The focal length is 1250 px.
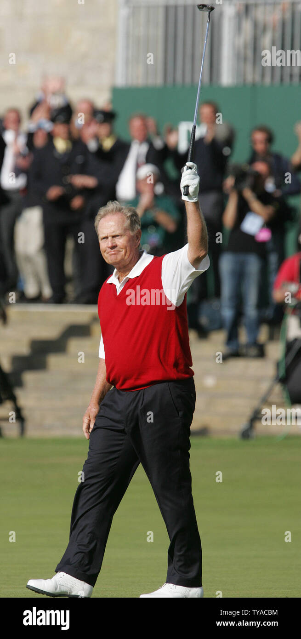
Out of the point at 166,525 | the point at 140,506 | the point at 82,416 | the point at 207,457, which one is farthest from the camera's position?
the point at 82,416

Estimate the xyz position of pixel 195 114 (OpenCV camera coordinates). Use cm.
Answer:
(23, -102, 617)

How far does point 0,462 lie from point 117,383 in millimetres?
6780

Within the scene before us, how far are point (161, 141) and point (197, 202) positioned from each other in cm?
1206

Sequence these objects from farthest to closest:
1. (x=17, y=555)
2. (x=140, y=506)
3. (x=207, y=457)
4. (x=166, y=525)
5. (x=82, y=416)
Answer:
(x=82, y=416)
(x=207, y=457)
(x=140, y=506)
(x=17, y=555)
(x=166, y=525)

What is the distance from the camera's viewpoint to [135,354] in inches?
247

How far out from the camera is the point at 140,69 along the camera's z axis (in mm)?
21672

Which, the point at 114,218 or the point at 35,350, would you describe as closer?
the point at 114,218

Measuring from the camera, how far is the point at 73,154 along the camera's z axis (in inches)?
685

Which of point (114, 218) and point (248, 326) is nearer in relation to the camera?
point (114, 218)

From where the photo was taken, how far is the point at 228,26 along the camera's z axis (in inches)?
803

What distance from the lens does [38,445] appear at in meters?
14.4

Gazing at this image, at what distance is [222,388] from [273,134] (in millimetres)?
4187

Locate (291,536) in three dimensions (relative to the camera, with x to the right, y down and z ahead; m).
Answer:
(1.01, 1.55, 8.92)

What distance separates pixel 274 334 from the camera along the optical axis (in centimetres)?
1706

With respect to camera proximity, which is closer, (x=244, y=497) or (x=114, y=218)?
(x=114, y=218)

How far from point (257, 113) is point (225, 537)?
12.5m

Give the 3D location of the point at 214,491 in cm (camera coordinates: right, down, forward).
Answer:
(58, 155, 1120)

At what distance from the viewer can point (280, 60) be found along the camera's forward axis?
20250mm

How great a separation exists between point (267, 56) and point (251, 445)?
26.9 feet

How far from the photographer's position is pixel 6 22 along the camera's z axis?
23.7m

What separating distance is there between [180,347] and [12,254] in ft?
40.7

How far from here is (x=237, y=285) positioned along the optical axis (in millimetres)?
16078
